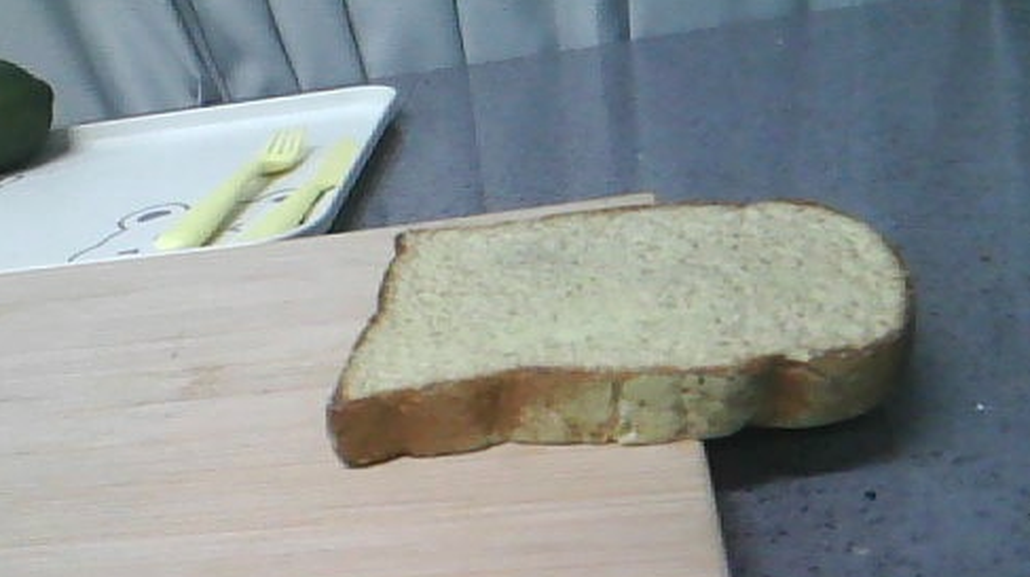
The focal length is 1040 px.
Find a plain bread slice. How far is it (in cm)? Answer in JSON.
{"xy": [627, 318], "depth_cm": 27.0}
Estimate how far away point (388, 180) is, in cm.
52.5
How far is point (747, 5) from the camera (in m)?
0.690
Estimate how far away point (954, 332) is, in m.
0.302
